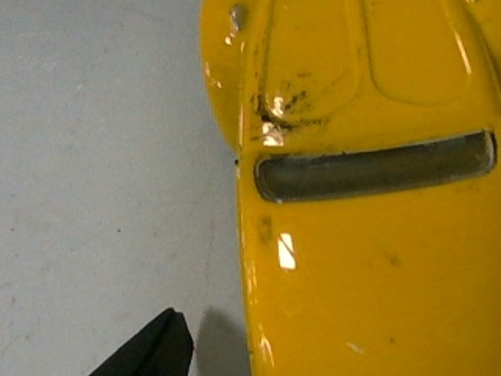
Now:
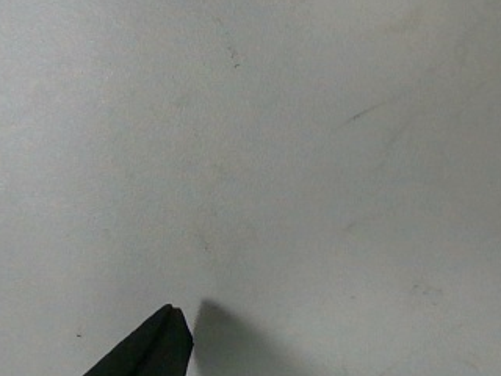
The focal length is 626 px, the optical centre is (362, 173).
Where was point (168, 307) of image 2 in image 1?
on the gripper
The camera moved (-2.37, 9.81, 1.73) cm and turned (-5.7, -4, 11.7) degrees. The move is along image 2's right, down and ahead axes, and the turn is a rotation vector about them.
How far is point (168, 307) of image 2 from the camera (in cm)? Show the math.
Same point in image 1: it moves with the camera, so can't triangulate
Estimated depth ~ 8.9 cm
